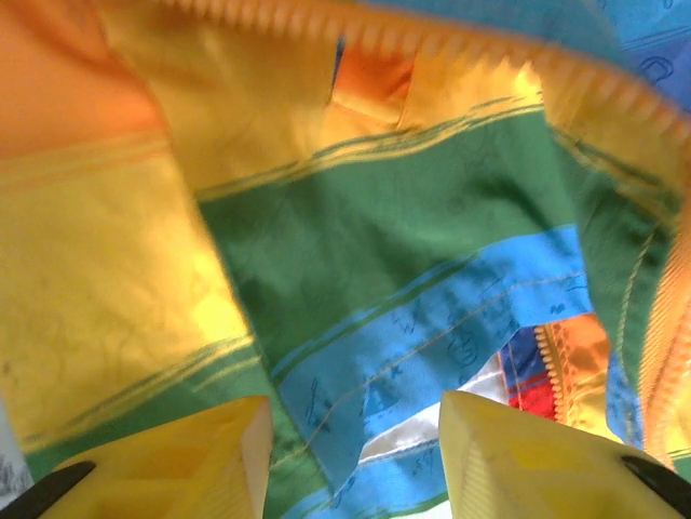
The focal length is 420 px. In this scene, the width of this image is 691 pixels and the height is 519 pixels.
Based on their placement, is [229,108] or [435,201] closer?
[229,108]

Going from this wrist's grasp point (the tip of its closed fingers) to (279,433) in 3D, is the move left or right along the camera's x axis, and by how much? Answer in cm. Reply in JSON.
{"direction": "left", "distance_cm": 2.2}

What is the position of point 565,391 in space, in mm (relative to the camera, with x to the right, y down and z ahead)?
(101, 61, 195)

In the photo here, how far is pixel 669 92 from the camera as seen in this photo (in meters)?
0.227

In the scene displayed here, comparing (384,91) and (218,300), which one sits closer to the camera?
(218,300)

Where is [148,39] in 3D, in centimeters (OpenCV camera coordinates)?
(-4.8, -5.3, 10.0)

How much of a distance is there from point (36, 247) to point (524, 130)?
0.531 ft

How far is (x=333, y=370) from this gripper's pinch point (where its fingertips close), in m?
0.042

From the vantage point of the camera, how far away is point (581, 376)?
0.661ft

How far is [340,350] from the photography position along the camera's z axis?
0.138 metres

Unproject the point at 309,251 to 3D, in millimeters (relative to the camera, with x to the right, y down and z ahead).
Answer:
(-12, -3, 131)

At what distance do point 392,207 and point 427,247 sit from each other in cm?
2.2

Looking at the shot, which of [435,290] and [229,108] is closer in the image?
[229,108]

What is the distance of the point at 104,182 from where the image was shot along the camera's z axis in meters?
0.096

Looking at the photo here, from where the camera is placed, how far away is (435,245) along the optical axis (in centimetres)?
16.1

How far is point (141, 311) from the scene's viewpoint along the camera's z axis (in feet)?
0.334

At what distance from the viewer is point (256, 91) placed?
0.376ft

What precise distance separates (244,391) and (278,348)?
0.015m

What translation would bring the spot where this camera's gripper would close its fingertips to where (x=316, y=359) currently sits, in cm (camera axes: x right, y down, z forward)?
(-1.2, -0.3, 3.8)

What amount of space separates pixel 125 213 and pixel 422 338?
4.20 inches

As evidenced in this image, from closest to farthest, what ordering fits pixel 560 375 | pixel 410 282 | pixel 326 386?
pixel 326 386 < pixel 410 282 < pixel 560 375

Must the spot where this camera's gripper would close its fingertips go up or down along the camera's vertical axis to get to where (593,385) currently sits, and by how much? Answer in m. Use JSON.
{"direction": "down", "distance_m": 0.027}

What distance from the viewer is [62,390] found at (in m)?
0.093

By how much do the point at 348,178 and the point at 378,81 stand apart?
0.108ft

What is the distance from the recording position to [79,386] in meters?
0.095

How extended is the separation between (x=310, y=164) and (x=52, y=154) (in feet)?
0.214

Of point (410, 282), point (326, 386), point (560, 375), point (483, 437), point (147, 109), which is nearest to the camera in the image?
point (483, 437)
